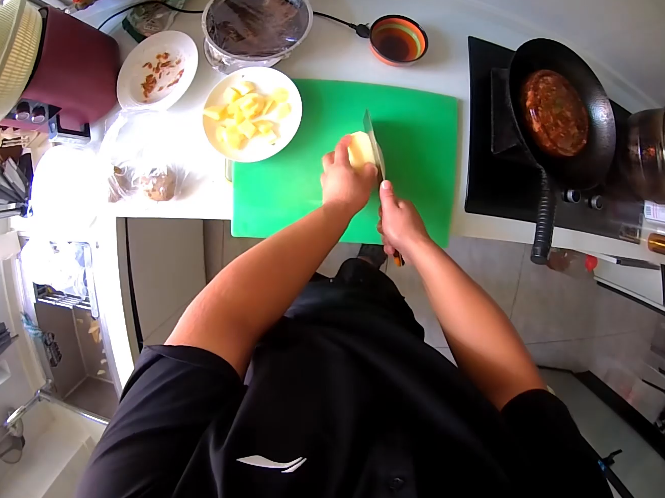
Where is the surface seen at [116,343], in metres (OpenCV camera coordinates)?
(-0.605, 0.257, 0.684)

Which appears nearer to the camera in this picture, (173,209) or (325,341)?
(325,341)

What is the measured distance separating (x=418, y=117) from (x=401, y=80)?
0.09m

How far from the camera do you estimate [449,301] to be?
1.358ft

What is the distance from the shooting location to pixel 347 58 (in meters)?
0.57

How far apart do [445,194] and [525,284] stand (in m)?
1.20

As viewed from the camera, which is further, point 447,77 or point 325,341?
point 447,77

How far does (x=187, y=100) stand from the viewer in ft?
1.95

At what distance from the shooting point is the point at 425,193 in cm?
58.2

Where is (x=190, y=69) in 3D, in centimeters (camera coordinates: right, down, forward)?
(-30.6, -39.4, 54.0)

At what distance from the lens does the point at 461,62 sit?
1.908 ft

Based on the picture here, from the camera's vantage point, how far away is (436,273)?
1.427ft

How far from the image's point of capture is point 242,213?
2.026 feet

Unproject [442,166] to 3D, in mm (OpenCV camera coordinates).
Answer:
(223, -170, 590)

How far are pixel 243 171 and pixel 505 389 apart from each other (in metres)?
0.59

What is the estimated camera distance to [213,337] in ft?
0.93

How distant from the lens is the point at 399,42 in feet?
1.83

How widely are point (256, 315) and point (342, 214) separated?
0.21 metres

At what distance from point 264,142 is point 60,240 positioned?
641 millimetres

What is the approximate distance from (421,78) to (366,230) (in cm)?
35.9
